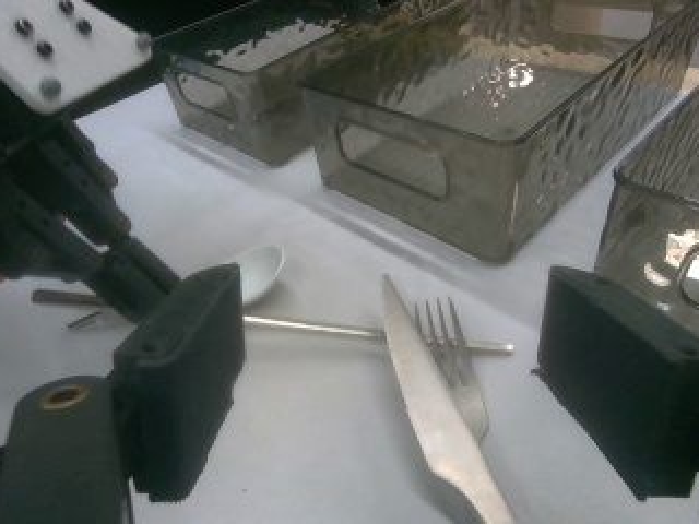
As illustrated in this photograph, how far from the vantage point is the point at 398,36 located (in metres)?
0.342

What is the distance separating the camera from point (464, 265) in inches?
10.50

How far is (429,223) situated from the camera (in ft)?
0.919

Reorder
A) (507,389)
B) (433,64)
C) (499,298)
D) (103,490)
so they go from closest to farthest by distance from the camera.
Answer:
(103,490) < (507,389) < (499,298) < (433,64)

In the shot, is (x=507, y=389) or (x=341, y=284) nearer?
(x=507, y=389)

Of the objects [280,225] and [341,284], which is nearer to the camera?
[341,284]

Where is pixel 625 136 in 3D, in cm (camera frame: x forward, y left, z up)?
(31.8, -18.6, 8.5)

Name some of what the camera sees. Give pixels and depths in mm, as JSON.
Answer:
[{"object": "knife", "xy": [433, 415], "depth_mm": 183}, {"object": "fork", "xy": [455, 350], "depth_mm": 227}, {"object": "rod", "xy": [324, 326], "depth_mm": 244}]

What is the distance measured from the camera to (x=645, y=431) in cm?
7.4

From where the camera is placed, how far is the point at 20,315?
0.942 feet

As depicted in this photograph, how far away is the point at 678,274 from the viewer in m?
0.183

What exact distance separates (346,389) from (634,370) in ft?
0.512

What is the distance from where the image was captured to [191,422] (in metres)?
0.070

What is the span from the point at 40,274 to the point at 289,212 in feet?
0.544

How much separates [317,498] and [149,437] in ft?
0.445

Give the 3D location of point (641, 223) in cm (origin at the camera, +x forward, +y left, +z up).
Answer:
(18.2, -11.2, 1.5)

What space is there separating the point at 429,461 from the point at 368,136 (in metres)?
0.182

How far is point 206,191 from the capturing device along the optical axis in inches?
14.26
